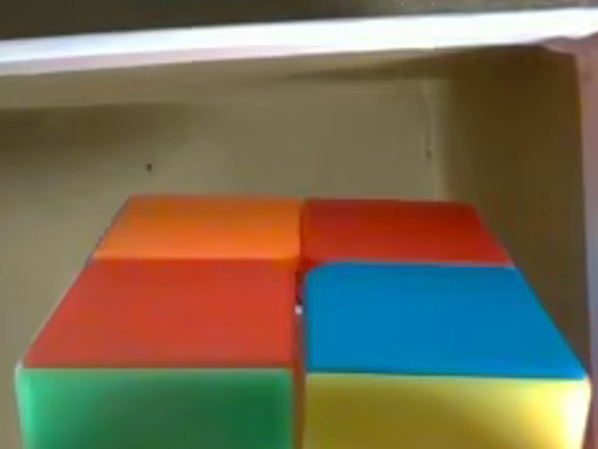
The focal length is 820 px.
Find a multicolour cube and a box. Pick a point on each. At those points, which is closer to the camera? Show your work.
Multicolour cube: at (190, 384), depth ≈ 7.5 cm
Box: at (460, 107), depth ≈ 19.5 cm
Depths: 7.5 < 19.5
Answer: multicolour cube
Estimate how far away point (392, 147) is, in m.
0.196
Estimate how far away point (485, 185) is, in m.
0.196
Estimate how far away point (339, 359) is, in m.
0.076
